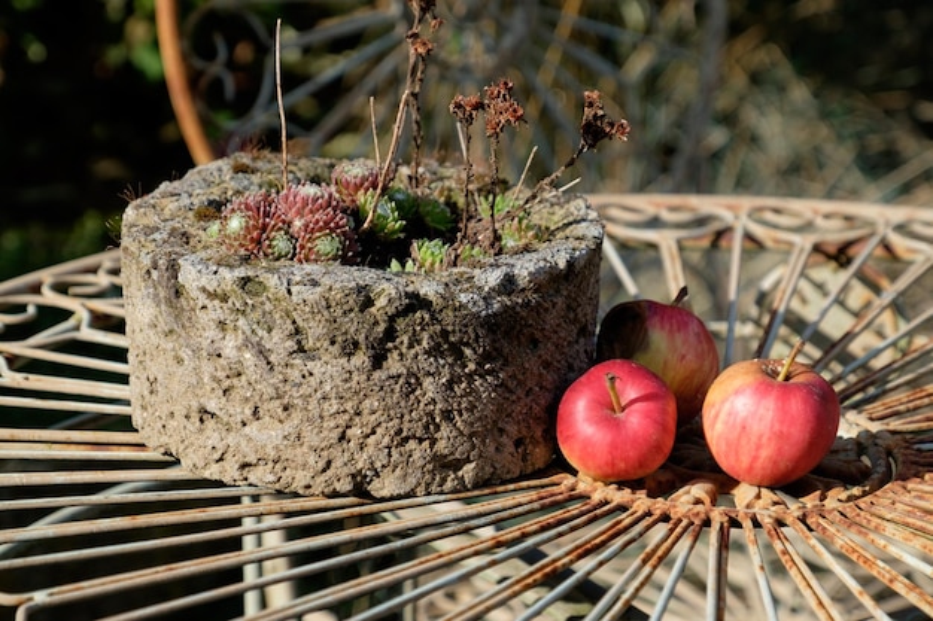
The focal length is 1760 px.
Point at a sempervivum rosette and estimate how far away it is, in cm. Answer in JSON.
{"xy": [318, 224], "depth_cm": 90.7}
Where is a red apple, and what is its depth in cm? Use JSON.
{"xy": [769, 420], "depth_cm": 89.9}
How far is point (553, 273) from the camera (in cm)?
91.3
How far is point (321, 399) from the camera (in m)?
0.88
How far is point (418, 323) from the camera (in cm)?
87.8
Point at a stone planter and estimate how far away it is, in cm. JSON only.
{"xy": [350, 353], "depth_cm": 87.5}
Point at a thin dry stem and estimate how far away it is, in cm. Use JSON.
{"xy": [280, 106], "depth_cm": 94.3}
